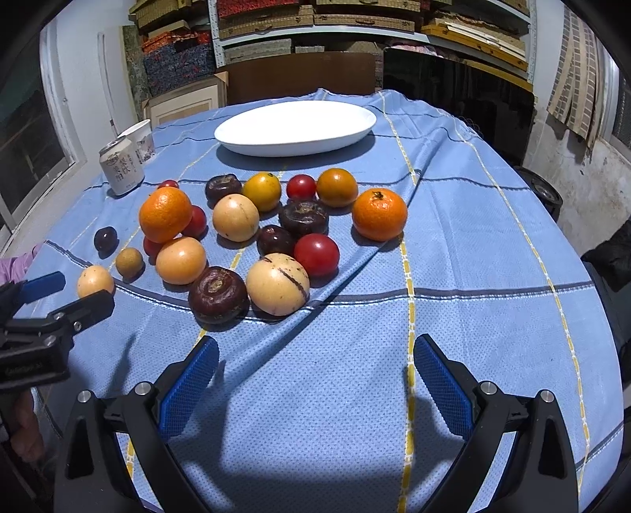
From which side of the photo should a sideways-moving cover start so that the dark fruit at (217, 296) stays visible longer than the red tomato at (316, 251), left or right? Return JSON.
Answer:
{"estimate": "right"}
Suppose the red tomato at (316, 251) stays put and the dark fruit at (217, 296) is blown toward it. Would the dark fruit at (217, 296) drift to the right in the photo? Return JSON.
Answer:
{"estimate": "yes"}
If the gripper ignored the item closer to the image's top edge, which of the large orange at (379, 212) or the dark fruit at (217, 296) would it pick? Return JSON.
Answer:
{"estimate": "the dark fruit"}
